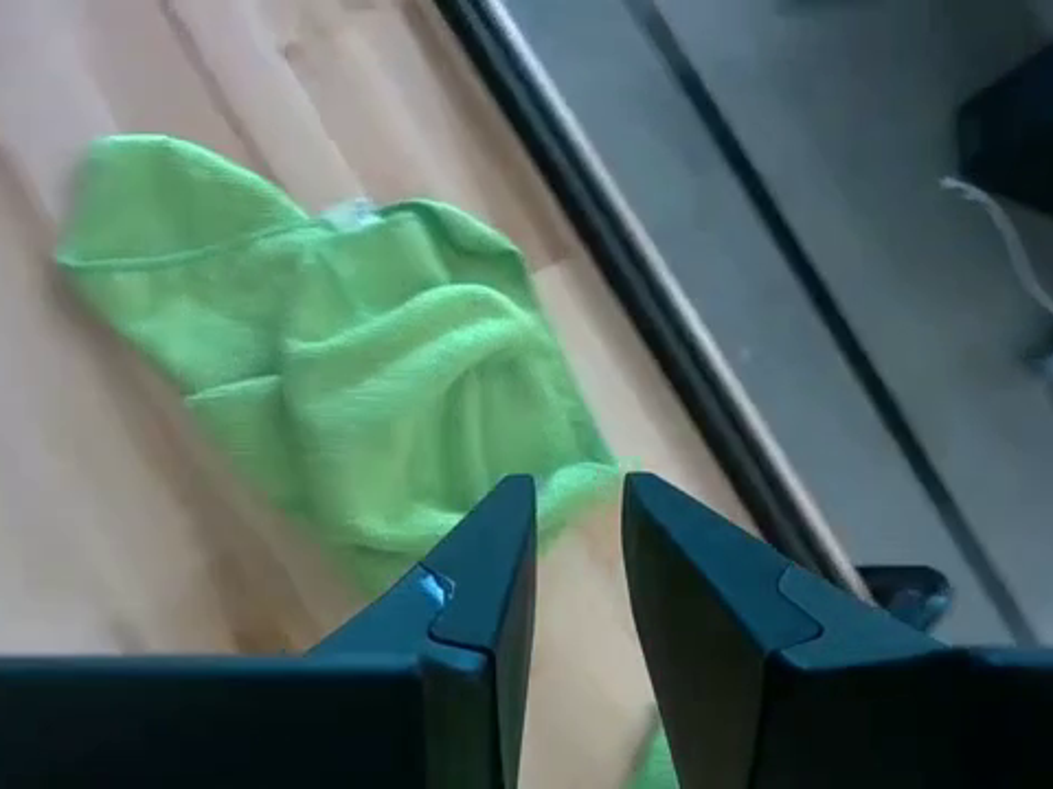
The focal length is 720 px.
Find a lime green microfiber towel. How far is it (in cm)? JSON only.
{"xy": [352, 347], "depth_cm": 29.2}
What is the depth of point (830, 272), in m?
1.713
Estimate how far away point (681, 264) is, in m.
1.552
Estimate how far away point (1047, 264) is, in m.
2.032
